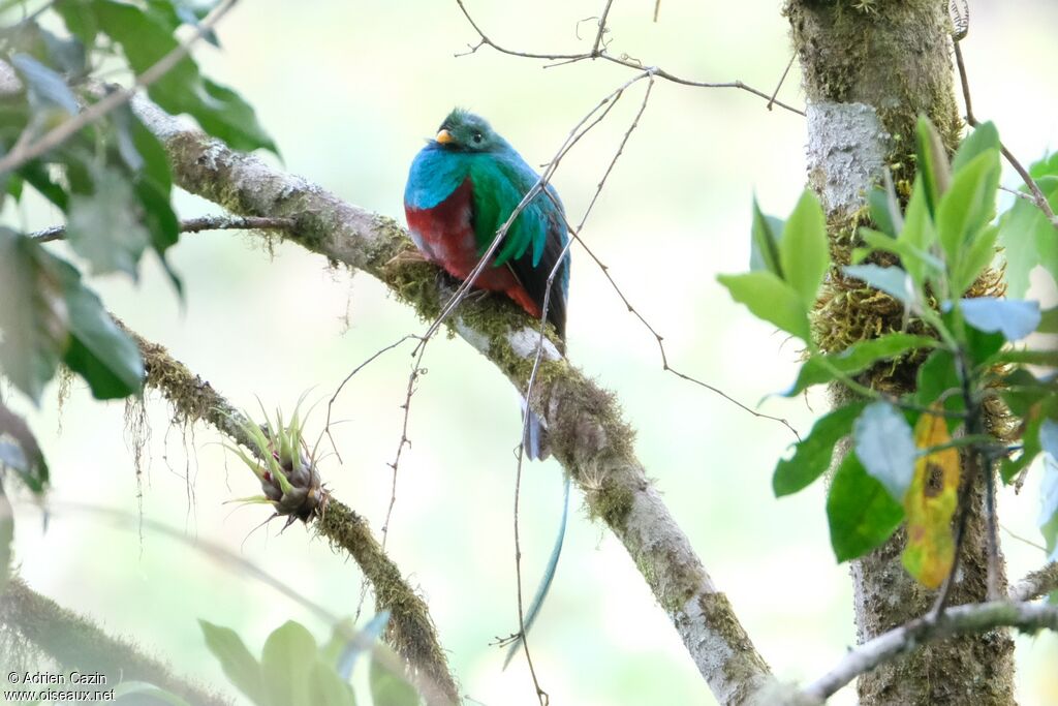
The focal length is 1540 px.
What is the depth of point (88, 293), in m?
0.790
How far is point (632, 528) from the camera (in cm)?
111.1
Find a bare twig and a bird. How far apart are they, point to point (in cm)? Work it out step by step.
Bare twig: at (191, 226), depth ≈ 123.5 cm
Bird: at (472, 222), depth ≈ 151.3 cm
Gap across the image ≈ 21.6 cm
Depth gap = 151.3 - 123.5 = 27.8 cm
Total distance = sqrt(gap across the image^2 + depth gap^2) = sqrt(21.6^2 + 27.8^2) = 35.2 cm
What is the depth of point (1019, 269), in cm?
104.7
